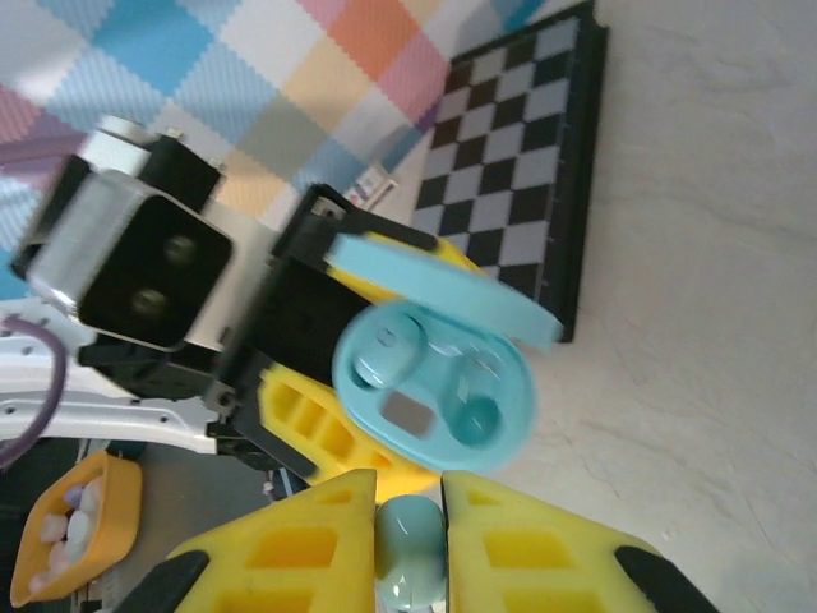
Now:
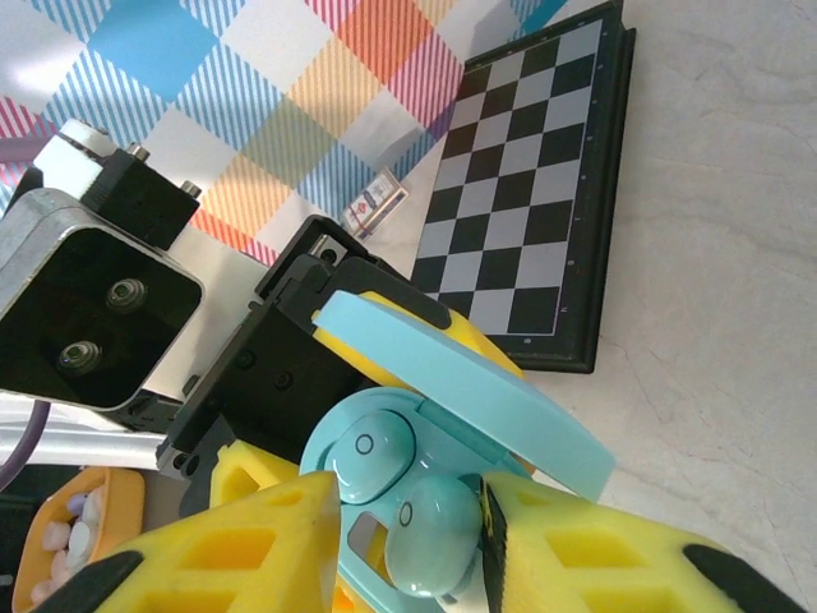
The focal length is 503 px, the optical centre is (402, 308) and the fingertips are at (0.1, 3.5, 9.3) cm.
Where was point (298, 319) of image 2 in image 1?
[312, 262]
